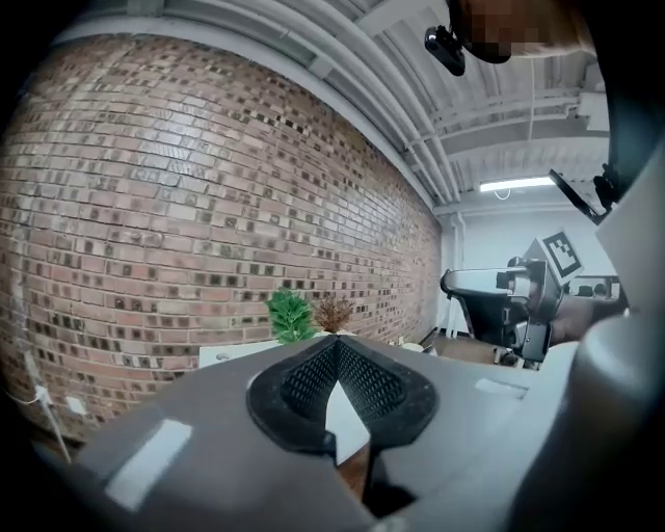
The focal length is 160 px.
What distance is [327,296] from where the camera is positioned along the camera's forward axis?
935mm

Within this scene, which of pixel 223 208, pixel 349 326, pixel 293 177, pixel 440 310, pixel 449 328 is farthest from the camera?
pixel 440 310

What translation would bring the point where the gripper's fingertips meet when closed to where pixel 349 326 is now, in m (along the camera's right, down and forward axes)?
(0.096, 0.406, 0.964)

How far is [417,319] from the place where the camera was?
2.058 metres

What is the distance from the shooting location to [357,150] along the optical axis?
3.651 ft

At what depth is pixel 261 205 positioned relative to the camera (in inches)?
25.80

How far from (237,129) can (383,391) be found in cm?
97.2

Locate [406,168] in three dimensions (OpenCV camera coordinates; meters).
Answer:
(0.930, -1.226, 1.755)

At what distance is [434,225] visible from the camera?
8.780ft

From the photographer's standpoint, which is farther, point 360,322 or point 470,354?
point 470,354

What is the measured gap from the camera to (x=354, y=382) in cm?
8.3

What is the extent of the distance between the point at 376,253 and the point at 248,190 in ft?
3.339

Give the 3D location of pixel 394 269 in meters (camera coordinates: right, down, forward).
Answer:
(0.589, 0.067, 1.503)

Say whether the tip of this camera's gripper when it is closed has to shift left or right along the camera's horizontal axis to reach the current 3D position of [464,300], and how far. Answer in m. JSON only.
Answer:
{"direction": "right", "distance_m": 0.164}

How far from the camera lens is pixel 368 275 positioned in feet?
3.956

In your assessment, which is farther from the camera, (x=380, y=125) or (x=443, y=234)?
(x=443, y=234)

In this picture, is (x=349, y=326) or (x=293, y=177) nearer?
(x=293, y=177)

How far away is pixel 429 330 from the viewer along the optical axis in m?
2.652

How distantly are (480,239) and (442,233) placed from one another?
84.0 centimetres

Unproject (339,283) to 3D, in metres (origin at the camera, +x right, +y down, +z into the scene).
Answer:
(0.026, 0.130, 0.998)

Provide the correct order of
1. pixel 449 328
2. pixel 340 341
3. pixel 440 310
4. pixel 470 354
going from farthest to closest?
pixel 440 310 → pixel 449 328 → pixel 470 354 → pixel 340 341

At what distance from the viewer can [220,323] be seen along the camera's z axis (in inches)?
21.47

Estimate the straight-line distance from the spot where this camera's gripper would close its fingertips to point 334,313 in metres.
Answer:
0.616

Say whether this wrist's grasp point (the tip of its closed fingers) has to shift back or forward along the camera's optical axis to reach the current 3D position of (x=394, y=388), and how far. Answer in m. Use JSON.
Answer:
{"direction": "back", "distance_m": 0.052}

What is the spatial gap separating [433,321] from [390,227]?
2572 millimetres

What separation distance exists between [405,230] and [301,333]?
5.233 feet

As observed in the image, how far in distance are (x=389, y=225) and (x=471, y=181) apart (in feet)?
8.108
